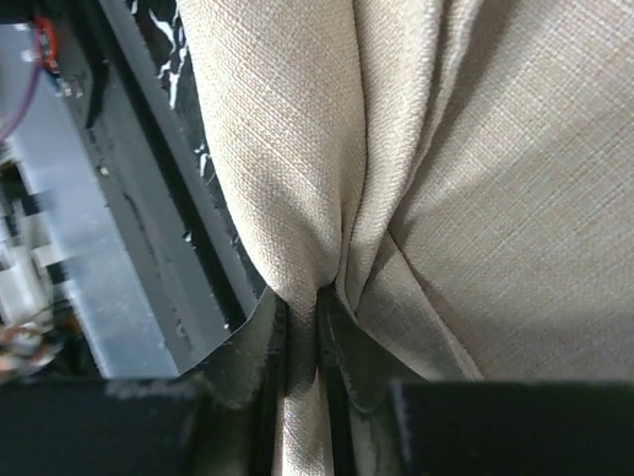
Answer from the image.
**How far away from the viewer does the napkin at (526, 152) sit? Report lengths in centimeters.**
Somewhere near 9.3 cm.

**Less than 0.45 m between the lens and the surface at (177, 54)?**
yes

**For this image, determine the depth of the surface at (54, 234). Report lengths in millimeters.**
It's about 643 mm away.

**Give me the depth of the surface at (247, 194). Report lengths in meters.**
The surface at (247, 194) sits about 0.120 m away.

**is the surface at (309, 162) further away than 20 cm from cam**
no

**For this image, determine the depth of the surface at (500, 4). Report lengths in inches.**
I'd say 3.4 in.

